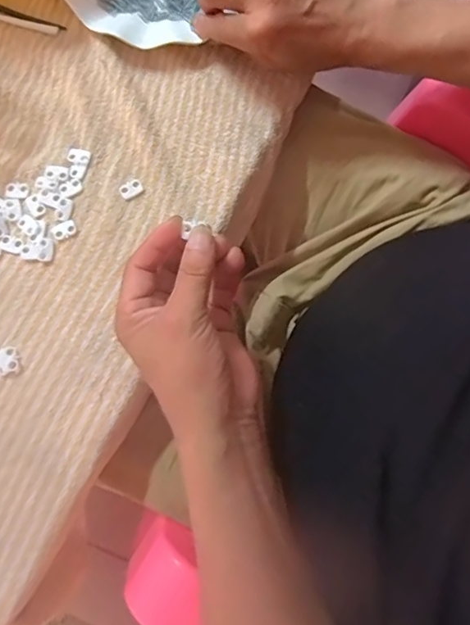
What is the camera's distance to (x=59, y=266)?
0.371 meters

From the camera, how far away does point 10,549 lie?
13.87 inches

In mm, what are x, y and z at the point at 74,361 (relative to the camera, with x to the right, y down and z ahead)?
(-120, 33, 366)

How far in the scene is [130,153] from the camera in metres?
0.382

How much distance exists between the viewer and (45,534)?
35.2 centimetres

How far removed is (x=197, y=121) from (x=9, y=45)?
180 mm

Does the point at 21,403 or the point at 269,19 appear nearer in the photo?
the point at 269,19

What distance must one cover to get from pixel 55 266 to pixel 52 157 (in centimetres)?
9.1

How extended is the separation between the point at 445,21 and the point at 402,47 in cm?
3.1

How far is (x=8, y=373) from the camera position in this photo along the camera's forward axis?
1.170ft

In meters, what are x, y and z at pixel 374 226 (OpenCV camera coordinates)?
(0.118, -0.078, 0.432)

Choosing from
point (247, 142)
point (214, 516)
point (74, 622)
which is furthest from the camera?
point (74, 622)

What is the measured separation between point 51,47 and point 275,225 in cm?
27.2

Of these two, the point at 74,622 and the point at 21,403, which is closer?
the point at 21,403

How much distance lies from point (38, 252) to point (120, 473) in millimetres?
188

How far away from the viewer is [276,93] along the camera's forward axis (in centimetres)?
39.8

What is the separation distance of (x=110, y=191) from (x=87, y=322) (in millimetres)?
105

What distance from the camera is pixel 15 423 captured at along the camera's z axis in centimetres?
35.9

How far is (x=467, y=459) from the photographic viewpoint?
10.75 inches

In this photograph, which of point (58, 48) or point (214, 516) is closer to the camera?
point (214, 516)

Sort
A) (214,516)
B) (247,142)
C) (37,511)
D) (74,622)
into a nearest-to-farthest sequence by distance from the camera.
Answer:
(214,516), (37,511), (247,142), (74,622)

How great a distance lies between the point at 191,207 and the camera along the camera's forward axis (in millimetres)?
381

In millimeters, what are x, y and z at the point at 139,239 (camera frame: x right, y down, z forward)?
(-77, -60, 379)
